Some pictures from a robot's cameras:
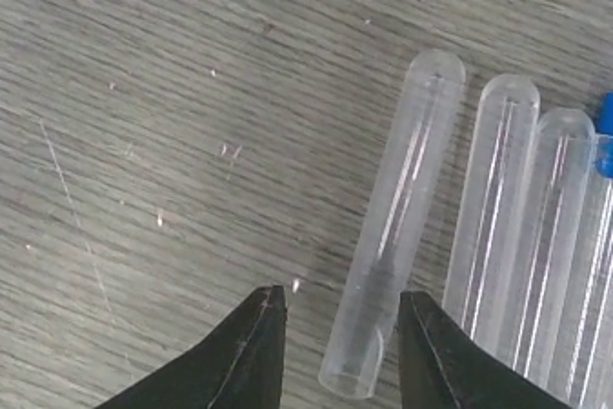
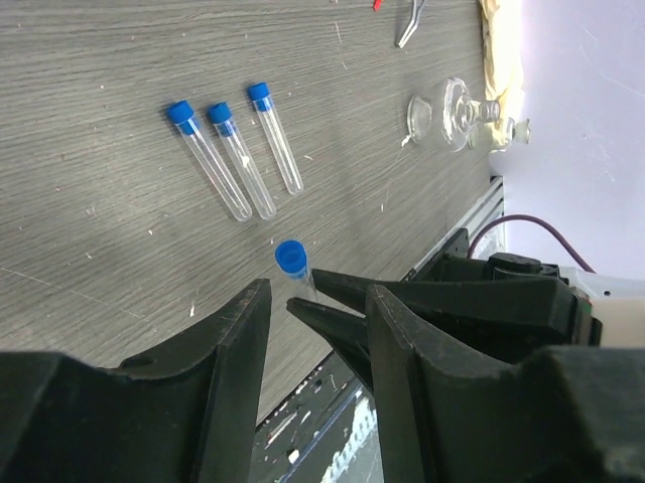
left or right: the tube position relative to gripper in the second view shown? left
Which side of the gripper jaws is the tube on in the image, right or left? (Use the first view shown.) right
